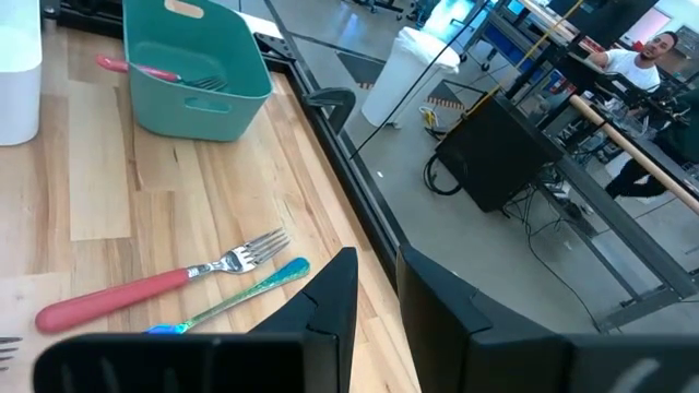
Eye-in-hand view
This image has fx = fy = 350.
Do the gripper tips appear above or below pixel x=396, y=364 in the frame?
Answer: above
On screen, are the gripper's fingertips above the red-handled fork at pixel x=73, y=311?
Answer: yes
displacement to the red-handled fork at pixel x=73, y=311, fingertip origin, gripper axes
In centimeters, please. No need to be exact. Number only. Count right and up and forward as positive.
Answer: (-20, -10, +10)
